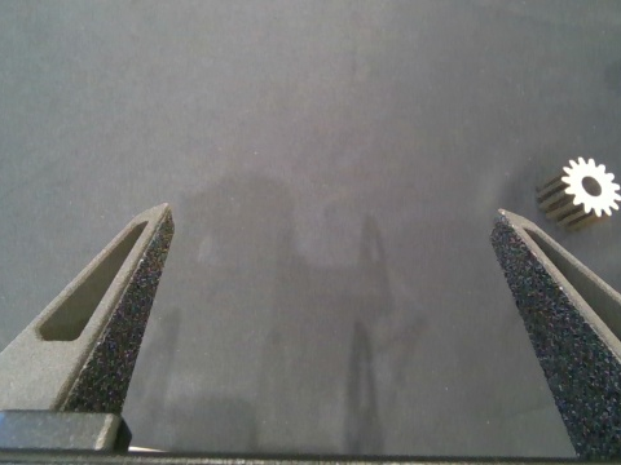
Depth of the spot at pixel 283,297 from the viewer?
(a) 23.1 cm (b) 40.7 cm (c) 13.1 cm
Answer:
(a) 23.1 cm
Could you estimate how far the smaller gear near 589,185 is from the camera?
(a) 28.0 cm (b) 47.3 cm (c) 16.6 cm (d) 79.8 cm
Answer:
(a) 28.0 cm
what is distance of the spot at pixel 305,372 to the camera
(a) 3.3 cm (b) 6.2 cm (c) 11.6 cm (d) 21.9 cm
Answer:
(d) 21.9 cm
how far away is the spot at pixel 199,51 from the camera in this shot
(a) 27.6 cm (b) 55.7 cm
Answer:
(a) 27.6 cm
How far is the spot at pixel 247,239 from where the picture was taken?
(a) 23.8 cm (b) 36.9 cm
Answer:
(a) 23.8 cm
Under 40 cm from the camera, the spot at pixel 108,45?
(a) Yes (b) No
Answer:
(a) Yes
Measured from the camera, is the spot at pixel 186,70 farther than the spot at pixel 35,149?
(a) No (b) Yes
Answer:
(b) Yes
